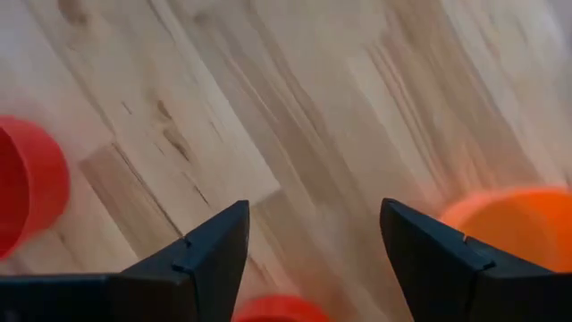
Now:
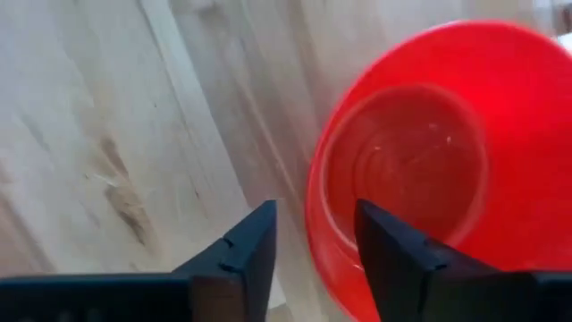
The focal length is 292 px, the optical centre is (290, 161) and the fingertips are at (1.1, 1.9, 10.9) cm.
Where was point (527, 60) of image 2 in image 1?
out of view
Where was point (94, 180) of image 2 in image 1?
[156, 126]
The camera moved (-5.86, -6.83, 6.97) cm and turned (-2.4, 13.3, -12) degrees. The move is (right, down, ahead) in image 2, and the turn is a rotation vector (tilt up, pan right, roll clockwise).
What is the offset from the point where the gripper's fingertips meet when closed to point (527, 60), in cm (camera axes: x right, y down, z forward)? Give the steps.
Match in image 1: out of view, so can't triangulate
Estimated depth ≈ 10.3 cm
Right of the camera = (x − centre x) × depth ÷ focal length = (527 − 290) × 10.3 ÷ 292 = 8.4 cm
Down from the camera = (y − centre y) × depth ÷ focal length = (60 − 161) × 10.3 ÷ 292 = -3.6 cm
From the fingertips = (right, down, depth) − fingertips = (8.4, -3.6, 10.3) − (1.1, 1.9, 10.9) = (7.3, -5.5, -0.6) cm
Between the fingers? no
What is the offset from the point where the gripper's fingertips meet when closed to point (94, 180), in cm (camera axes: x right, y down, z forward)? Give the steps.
Match in image 1: (156, 126)
Lens distortion: small
Corrected for the turn = (156, 126) rotated by (2.4, -13.3, 12) degrees = (75, 68)
Shift in y = 68 − 180 = -112 px
Pixels from centre = 68 − 161 = -93 px
Depth = (focal length × move down − pixels from centre × move ahead) ÷ shift = (292 × (-6.83) − (-93) × 6.97) ÷ (-112) = (-1994.36 − (-648.21)) ÷ (-112) = -1346.15 ÷ (-112) = 12.0 cm
Right of the camera = (x − centre x) × depth ÷ focal length = (94 − 290) × 12.0 ÷ 292 = -8.1 cm
Down from the camera = (y − centre y) × depth ÷ focal length = (180 − 161) × 12.0 ÷ 292 = 0.8 cm
From the fingertips = (right, down, depth) − fingertips = (-8.1, 0.8, 12.0) − (1.1, 1.9, 10.9) = (-9.2, -1.1, 1.1) cm
Between the fingers? no
